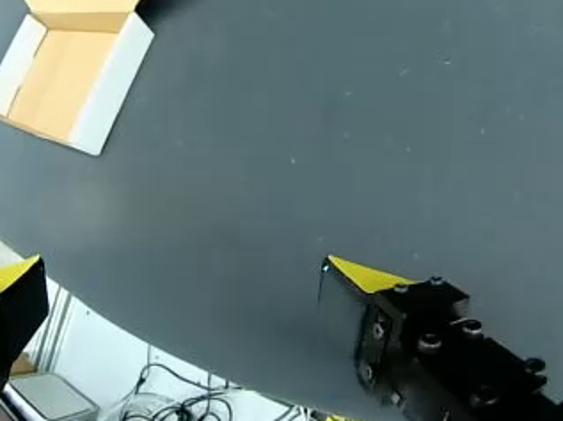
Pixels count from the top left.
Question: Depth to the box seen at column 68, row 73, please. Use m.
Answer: Estimated at 0.355 meters.

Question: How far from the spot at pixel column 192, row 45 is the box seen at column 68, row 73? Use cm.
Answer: The distance is about 16.4 centimeters.

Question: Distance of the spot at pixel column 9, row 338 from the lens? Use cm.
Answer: I'd estimate 7.2 centimeters.

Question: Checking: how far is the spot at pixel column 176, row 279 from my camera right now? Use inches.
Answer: I'd estimate 11.3 inches.

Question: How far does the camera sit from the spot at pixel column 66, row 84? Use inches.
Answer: Roughly 13.9 inches from the viewpoint.

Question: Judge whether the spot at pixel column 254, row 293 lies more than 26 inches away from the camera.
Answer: No

